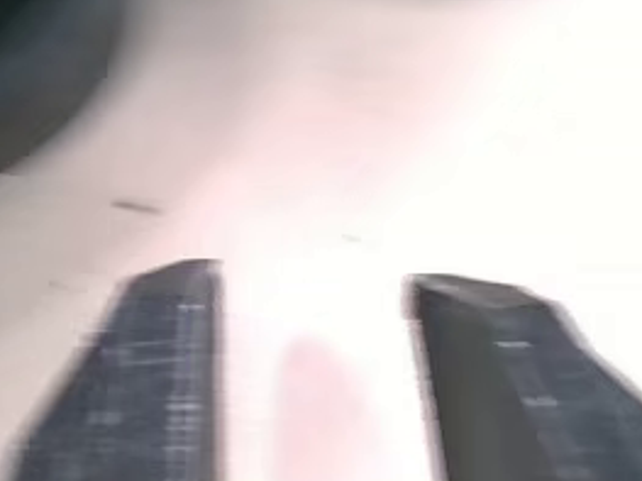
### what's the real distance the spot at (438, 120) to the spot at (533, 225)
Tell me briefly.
About 2.0 centimetres.

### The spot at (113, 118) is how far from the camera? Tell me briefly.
14.1 centimetres or so.

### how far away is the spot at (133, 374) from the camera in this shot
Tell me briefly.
Maybe 7.5 centimetres.

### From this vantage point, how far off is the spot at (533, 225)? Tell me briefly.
13.4 centimetres, roughly.

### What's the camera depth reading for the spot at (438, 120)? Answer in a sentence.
It's roughly 14.0 centimetres from the lens.

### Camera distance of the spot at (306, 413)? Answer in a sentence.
The depth is 12.7 centimetres.

